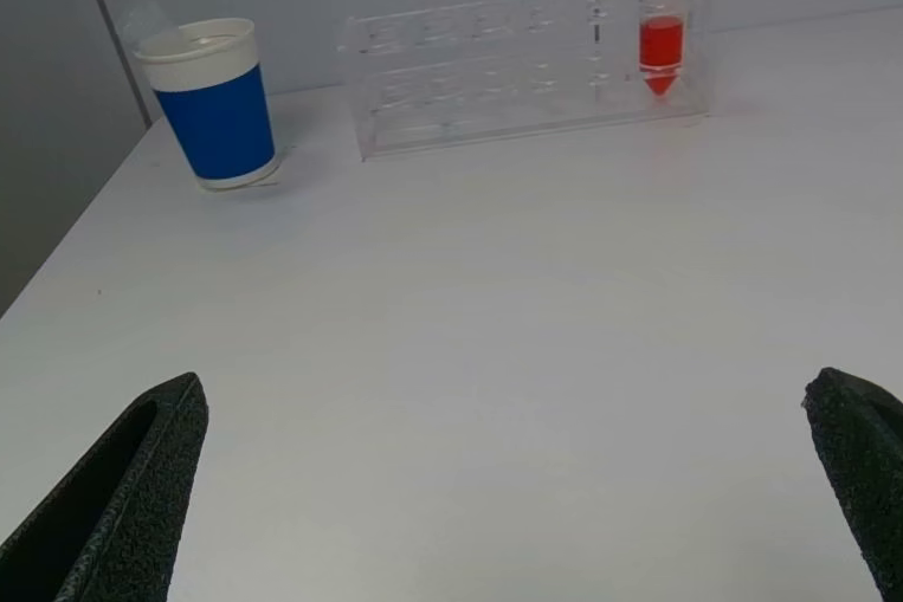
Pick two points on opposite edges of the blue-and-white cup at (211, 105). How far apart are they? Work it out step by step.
Real size: about 6.7 cm
Edge pixels: (166, 113), (265, 96)
Size in pixels = sqrt((265 - 166)^2 + (113 - 96)^2) = 100 px
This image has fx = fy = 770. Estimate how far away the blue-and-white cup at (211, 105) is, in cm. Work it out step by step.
Distance from the camera = focal length * real size / size in pixels = 770 * 6.7 / 100 = 51.6 cm
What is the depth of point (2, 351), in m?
0.42
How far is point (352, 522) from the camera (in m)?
0.29
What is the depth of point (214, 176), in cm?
53.3
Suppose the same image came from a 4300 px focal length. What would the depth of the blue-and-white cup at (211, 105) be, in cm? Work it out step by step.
Distance from the camera = focal length * real size / size in pixels = 4300 * 6.7 / 100 = 288.1 cm
